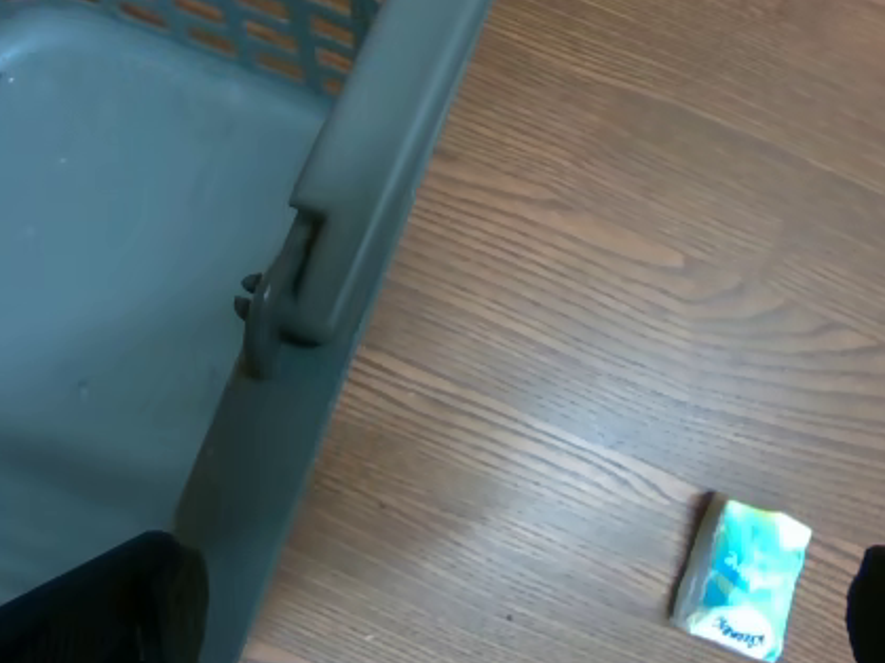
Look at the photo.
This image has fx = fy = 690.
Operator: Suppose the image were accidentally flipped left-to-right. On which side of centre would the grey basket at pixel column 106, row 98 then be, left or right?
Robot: right
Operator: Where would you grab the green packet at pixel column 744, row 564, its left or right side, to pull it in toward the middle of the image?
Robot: left
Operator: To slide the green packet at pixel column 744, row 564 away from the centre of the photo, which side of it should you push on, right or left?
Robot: left
